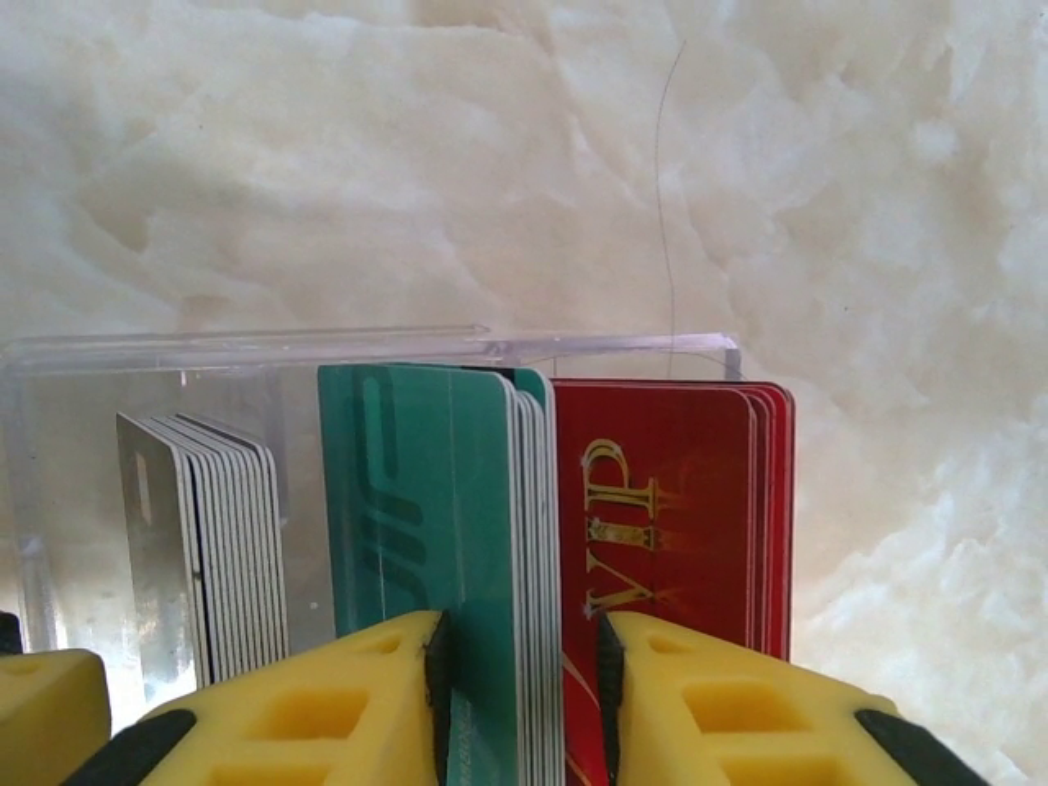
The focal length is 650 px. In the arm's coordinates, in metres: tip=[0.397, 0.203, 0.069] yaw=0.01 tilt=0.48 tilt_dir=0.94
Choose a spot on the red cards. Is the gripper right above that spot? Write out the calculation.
Red cards: at (672, 508)
Spot straight below the gripper: (528, 643)
Offset right in the image ≈ 0.021 m
Offset up in the image ≈ 0.019 m
Image right, in the arm's axes = (cos(yaw), sin(yaw)) = (cos(0.01), sin(0.01)) = (1.000, 0.010)
Image up, in the arm's axes = (-sin(yaw), cos(yaw)) = (-0.010, 1.000)
Move = offset right × image right + offset up × image up = 0.021 × (1.000, 0.010) + 0.019 × (-0.010, 1.000) = (0.021, 0.019) m
Target = tip + move = (0.397, 0.203) + (0.021, 0.019) = (0.418, 0.222) m
Distance to move = √(0.021² + 0.019²) = 0.028 m
Lined up (within 0.02 m)? 0.028 ≥ 0.02, so no
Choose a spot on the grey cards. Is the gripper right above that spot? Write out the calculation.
Grey cards: at (205, 541)
Spot straight below the gripper: (528, 643)
Offset right in the image ≈ -0.042 m
Offset up in the image ≈ 0.018 m
Image right, in the arm's axes = (cos(yaw), sin(yaw)) = (cos(0.01), sin(0.01)) = (1.000, 0.010)
Image up, in the arm's axes = (-sin(yaw), cos(yaw)) = (-0.010, 1.000)
Move = offset right × image right + offset up × image up = -0.042 × (1.000, 0.010) + 0.018 × (-0.010, 1.000) = (-0.042, 0.018) m
Target = tip + move = (0.397, 0.203) + (-0.042, 0.018) = (0.355, 0.221) m
Distance to move = √((-0.042)² + 0.018²) = 0.046 m
Lined up (within 0.02 m)? 0.046 ≥ 0.02, so no
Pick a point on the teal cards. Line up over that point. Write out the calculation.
Teal cards: at (418, 541)
Spot straight below the gripper: (528, 643)
Offset right in the image ≈ -0.014 m
Offset up in the image ≈ 0.013 m
Image right, in the arm's axes = (cos(yaw), sin(yaw)) = (cos(0.01), sin(0.01)) = (1.000, 0.010)
Image up, in the arm's axes = (-sin(yaw), cos(yaw)) = (-0.010, 1.000)
Move = offset right × image right + offset up × image up = -0.014 × (1.000, 0.010) + 0.013 × (-0.010, 1.000) = (-0.014, 0.013) m
Target = tip + move = (0.397, 0.203) + (-0.014, 0.013) = (0.383, 0.216) m
Distance to move = √((-0.014)² + 0.013²) = 0.019 m
Lined up already (within 0.02 m)? 0.019 < 0.02, so yes
